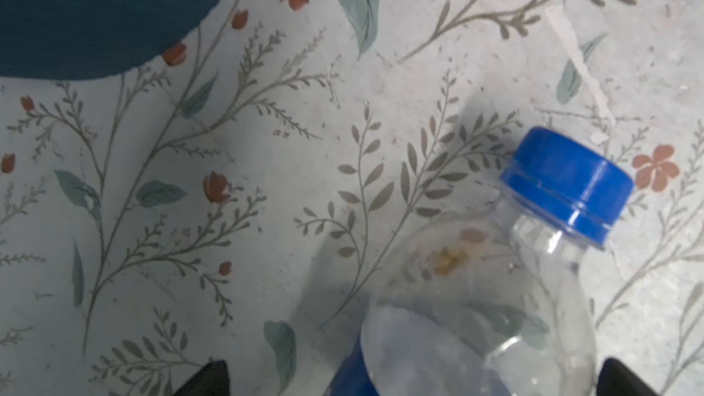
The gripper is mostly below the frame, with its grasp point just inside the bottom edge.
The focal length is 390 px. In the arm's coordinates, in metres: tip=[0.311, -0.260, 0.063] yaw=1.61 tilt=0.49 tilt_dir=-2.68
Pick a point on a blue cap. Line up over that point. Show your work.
Blue cap: at (566, 180)
Going straight down, the gripper lands at: (407, 387)
Error right in the picture ≈ 0.038 m
Error up in the picture ≈ 0.047 m
Picture right, in the arm's axes = (cos(yaw), sin(yaw)) = (cos(1.61), sin(1.61)) = (-0.039, 0.999)
Picture up, in the arm's axes = (-sin(yaw), cos(yaw)) = (-0.999, -0.039)
Move = error right × picture right + error up × picture up = 0.038 × (-0.039, 0.999) + 0.047 × (-0.999, -0.039) = (-0.048, 0.036) m
Target = tip + move = (0.311, -0.260) + (-0.048, 0.036) = (0.263, -0.224) m
Length of the move = √((-0.048)² + 0.036²) = 0.060 m
Lined up before moving (within 0.02 m)? 0.060 ≥ 0.02, so no
